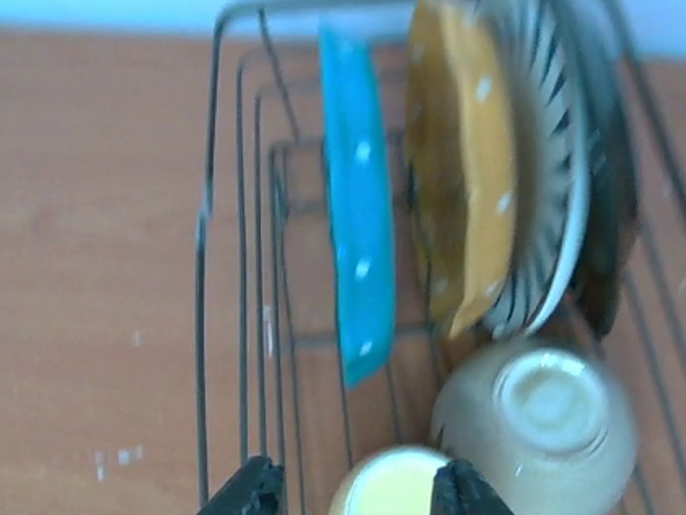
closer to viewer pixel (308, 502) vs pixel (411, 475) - Pixel (411, 475)
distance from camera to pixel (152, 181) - 19.7 inches
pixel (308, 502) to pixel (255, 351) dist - 4.1 inches
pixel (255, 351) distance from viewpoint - 16.9 inches
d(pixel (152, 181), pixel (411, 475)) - 12.9 inches
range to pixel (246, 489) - 3.2 inches
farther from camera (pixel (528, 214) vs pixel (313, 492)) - Pixel (313, 492)
